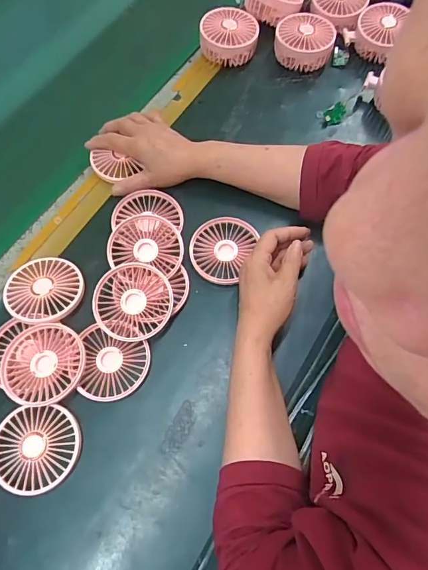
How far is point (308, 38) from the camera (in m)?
0.602
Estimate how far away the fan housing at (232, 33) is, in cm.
63.1
